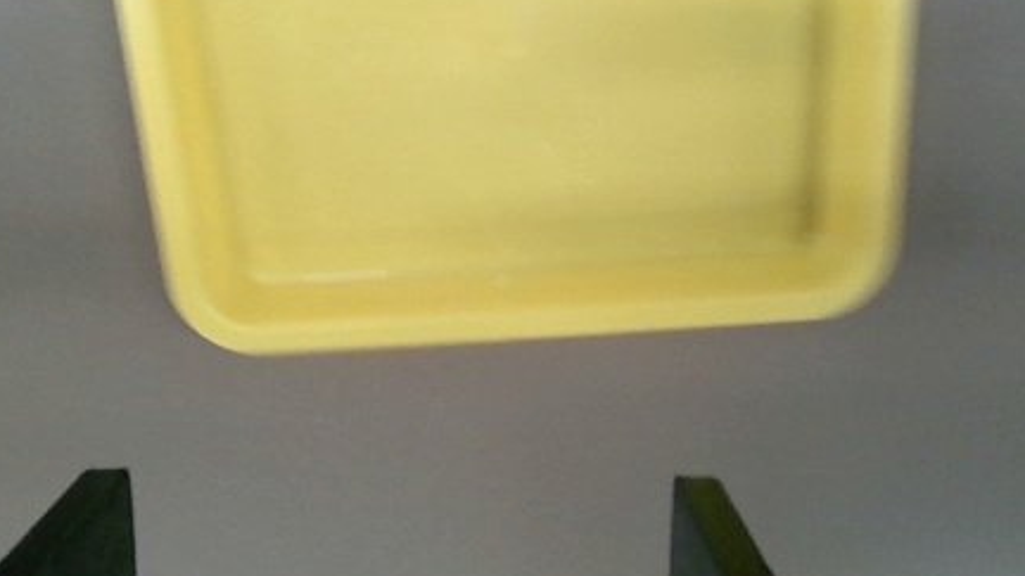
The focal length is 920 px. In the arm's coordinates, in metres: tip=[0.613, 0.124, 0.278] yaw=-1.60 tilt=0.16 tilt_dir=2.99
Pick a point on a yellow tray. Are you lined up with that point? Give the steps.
Yellow tray: pixel (516, 20)
Spot straight below the gripper: (452, 127)
Offset right in the image: about 0.031 m
Offset up in the image: about 0.050 m
Image right, in the arm's axes = (cos(yaw), sin(yaw)) = (cos(-1.60), sin(-1.60)) = (-0.029, -1.000)
Image up, in the arm's axes = (-sin(yaw), cos(yaw)) = (1.000, -0.029)
Move = offset right * image right + offset up * image up = 0.031 * (-0.029, -1.000) + 0.050 * (1.000, -0.029) = (0.049, -0.032) m
Target = tip + move = (0.613, 0.124) + (0.049, -0.032) = (0.662, 0.092) m
Distance to move = sqrt(0.049^2 + (-0.032)^2) = 0.059 m
Lined up (within 0.02 m)? 0.059 >= 0.02, so no
